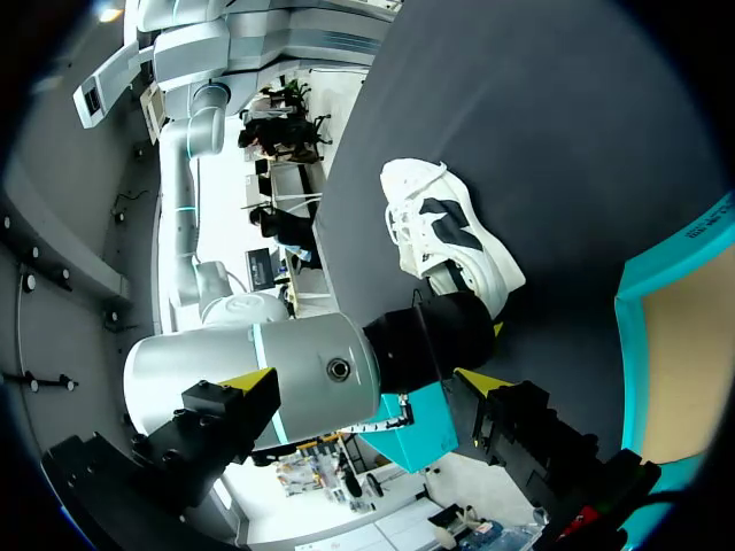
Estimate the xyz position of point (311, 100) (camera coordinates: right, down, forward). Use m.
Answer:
(-0.915, -3.107, 3.239)

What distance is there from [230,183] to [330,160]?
1941 millimetres

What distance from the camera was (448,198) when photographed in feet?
0.986

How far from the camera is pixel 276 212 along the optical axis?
7.402 feet

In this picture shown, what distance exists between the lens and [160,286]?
2.330 meters

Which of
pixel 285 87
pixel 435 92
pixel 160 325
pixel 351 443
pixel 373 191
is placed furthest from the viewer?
pixel 285 87

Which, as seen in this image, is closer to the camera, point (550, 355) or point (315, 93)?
point (550, 355)

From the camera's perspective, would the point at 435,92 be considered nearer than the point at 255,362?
No

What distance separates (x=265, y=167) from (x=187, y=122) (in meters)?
3.437

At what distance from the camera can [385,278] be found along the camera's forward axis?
0.642 meters

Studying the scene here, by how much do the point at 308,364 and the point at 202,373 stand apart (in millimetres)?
73

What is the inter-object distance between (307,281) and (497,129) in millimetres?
3318

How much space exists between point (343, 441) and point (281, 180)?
13.512 ft

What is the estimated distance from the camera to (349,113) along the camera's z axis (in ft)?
7.253

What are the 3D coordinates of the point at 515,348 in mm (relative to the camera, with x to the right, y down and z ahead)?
(227, 101, 308)

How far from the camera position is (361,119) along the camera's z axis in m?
0.565

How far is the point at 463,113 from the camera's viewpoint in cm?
29.2

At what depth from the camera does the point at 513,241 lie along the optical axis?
28.5 cm

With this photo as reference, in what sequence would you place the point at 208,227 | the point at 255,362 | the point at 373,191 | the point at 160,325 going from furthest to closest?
the point at 208,227 → the point at 160,325 → the point at 373,191 → the point at 255,362

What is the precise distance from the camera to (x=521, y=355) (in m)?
0.297

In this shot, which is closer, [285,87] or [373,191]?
[373,191]

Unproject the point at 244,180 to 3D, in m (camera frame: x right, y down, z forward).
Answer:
(-2.106, -1.753, 3.586)

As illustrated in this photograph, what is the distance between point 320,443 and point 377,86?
3057 millimetres
